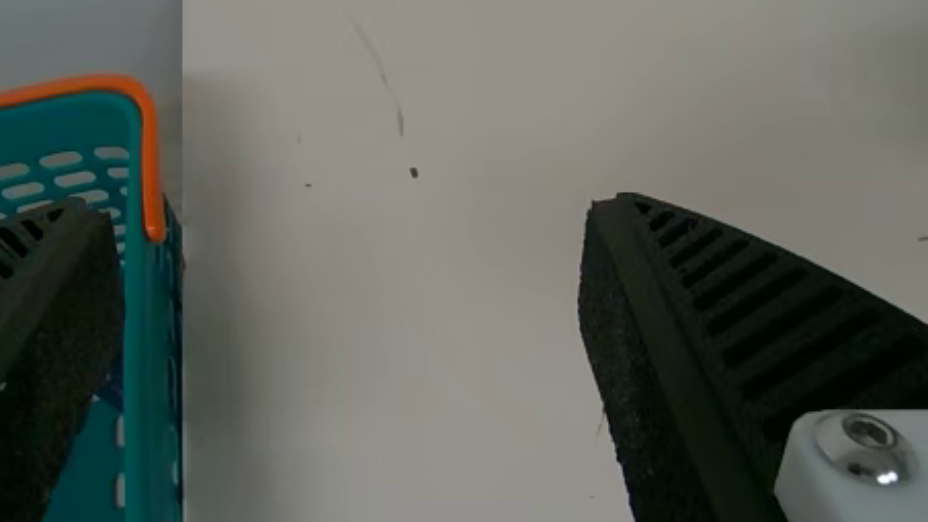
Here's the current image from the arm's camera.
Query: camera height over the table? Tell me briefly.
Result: The camera is at 36.3 cm.
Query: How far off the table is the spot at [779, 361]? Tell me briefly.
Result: Its height is 27.7 cm.
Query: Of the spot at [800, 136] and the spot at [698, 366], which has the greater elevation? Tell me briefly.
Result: The spot at [698, 366] is higher.
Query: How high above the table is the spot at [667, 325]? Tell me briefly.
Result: Its height is 27.1 cm.
